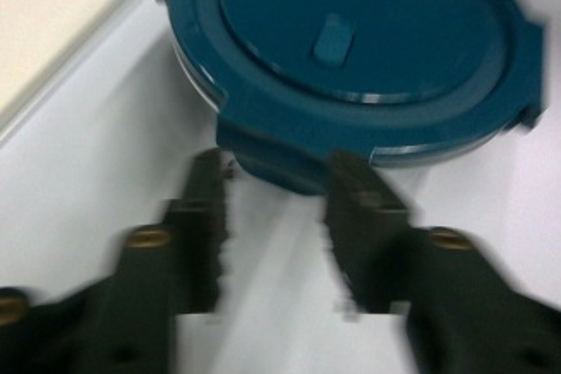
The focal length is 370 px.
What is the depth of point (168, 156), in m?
0.184
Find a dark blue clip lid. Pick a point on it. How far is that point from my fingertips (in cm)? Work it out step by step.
Where the fingertips would meet: at (273, 193), depth ≈ 11.4 cm
Dark blue clip lid: at (359, 40), depth ≈ 13.1 cm
Ahead = object depth − fingertip depth = 13.1 − 11.4 = 1.7 cm
Right of the fingertips ≈ 3.2 cm
Down from the fingertips ≈ -5.3 cm
Straight-line distance = √(ahead² + right² + down²) = √(1.7² + 3.2² + (-5.3)²) = 6.4 cm
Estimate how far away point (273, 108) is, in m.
0.102
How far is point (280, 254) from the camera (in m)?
0.163
